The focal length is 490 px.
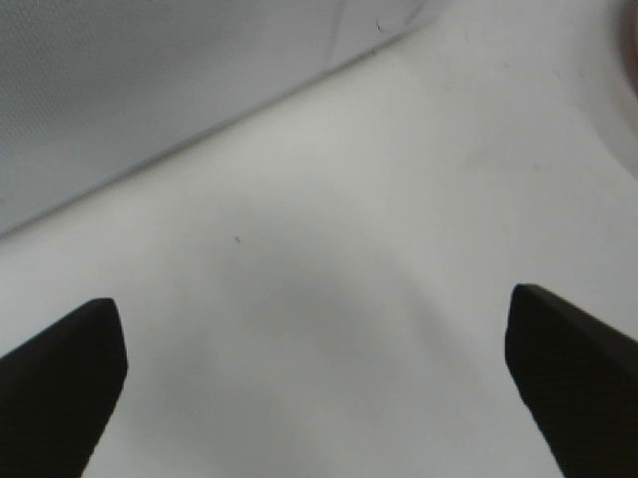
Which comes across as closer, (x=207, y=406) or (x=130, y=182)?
(x=207, y=406)

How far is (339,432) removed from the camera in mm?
227

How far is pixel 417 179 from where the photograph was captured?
0.28 metres

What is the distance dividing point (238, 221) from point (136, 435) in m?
0.11

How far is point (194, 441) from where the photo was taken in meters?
0.22

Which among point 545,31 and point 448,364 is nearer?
point 448,364

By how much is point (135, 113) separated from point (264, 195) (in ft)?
0.28

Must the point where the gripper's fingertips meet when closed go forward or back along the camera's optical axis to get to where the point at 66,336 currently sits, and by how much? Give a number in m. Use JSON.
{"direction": "back", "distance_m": 0.023}

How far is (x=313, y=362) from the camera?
238mm

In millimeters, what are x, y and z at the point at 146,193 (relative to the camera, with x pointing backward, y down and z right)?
(-259, -12, -90)

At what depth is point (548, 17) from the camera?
335 mm

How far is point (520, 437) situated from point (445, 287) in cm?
7.6

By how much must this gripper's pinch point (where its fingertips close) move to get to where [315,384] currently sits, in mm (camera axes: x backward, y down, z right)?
(-113, 48, -1)

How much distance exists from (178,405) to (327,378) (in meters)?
0.07

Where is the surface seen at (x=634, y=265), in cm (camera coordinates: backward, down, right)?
(-26.8, 2.6, 17.1)

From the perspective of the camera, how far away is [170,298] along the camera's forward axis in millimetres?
243

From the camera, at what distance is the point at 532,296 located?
0.362ft

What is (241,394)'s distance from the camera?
228mm

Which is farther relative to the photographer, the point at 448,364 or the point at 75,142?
the point at 448,364

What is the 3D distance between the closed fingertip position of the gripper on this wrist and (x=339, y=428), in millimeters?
126

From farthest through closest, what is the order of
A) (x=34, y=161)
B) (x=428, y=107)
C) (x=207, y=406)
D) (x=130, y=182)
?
(x=428, y=107), (x=130, y=182), (x=207, y=406), (x=34, y=161)

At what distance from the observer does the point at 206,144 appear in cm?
26.9

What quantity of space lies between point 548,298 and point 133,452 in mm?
187

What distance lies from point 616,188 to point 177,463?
27.3 cm

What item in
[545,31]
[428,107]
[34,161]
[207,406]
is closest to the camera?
[34,161]

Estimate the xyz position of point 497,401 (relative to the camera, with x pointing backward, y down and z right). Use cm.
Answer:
(-23.5, 8.7, 8.5)

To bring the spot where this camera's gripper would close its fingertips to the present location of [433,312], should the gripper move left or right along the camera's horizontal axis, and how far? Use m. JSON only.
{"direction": "right", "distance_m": 0.059}
